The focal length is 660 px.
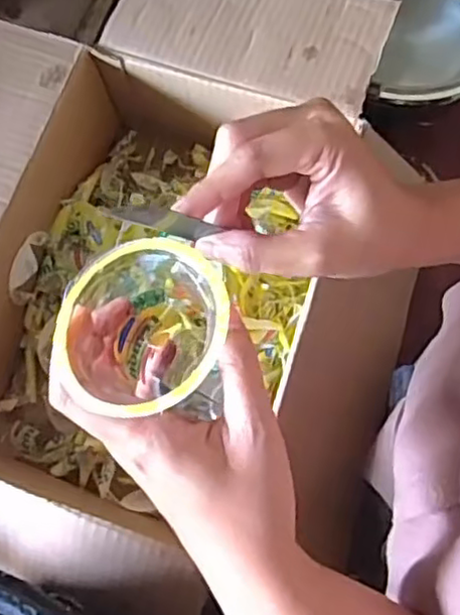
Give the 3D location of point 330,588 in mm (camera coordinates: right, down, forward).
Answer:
(43, 118, 291)

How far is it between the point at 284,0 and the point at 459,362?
1.181ft

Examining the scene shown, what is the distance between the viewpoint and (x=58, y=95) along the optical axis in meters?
0.528

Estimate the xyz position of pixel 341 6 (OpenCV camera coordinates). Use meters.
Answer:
(0.094, -0.252, 0.536)

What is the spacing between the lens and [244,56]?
527 millimetres

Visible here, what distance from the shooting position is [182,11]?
0.550 m

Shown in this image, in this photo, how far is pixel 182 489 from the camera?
0.864 ft

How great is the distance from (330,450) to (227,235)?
0.931 feet

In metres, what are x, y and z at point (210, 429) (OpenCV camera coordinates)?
(-0.008, 0.049, 0.273)

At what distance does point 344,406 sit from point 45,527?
232mm

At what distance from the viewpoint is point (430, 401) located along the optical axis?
0.349 metres

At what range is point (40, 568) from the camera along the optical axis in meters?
0.504

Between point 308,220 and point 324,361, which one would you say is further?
point 324,361

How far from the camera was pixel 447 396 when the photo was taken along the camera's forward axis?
335 mm

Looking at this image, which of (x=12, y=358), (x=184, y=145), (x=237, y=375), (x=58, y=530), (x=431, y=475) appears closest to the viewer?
(x=237, y=375)

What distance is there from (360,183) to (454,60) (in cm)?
49.4

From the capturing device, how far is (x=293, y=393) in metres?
0.517

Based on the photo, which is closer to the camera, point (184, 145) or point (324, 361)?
point (324, 361)

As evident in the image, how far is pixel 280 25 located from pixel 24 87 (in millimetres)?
216

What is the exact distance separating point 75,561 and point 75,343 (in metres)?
0.267

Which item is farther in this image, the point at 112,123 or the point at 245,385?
the point at 112,123

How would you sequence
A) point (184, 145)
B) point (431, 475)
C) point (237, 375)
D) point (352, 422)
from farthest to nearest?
point (184, 145)
point (352, 422)
point (431, 475)
point (237, 375)

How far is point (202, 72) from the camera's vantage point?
1.740 feet
